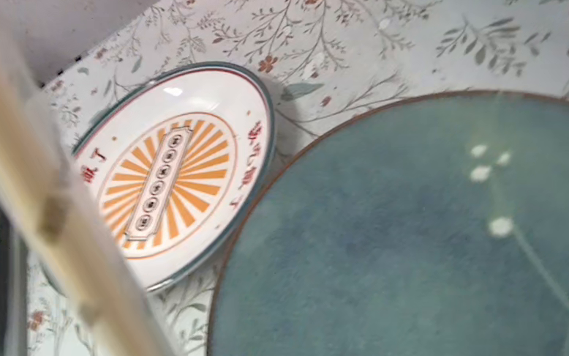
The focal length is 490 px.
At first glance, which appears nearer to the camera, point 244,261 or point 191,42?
point 244,261

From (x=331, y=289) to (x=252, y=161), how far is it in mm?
101

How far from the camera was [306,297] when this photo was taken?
0.257 metres

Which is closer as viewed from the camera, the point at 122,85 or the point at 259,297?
the point at 259,297

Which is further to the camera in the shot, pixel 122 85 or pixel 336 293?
pixel 122 85

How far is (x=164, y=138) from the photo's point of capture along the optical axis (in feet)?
1.267

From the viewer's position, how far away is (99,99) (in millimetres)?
482

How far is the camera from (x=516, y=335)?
21.7 centimetres

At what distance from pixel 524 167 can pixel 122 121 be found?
30.3cm

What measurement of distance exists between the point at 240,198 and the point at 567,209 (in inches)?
6.48

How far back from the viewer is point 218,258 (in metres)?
0.304

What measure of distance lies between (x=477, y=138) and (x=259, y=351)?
0.147 meters

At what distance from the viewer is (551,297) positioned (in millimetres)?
221

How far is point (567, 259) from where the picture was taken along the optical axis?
8.89 inches

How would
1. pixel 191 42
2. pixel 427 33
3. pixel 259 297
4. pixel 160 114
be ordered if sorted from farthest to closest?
pixel 191 42 → pixel 160 114 → pixel 427 33 → pixel 259 297

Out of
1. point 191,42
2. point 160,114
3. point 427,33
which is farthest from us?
point 191,42

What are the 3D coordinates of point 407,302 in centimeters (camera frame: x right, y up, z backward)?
(5.3, -5.2, -24.1)

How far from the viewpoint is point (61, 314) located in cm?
32.9

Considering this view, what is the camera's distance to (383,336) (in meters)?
0.235

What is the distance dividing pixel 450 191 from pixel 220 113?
180 mm

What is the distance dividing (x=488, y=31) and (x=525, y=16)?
2.1 centimetres

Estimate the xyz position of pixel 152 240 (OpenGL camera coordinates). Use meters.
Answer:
(-0.092, -0.039, -0.327)

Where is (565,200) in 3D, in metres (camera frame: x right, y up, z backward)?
(0.119, -0.008, -0.237)
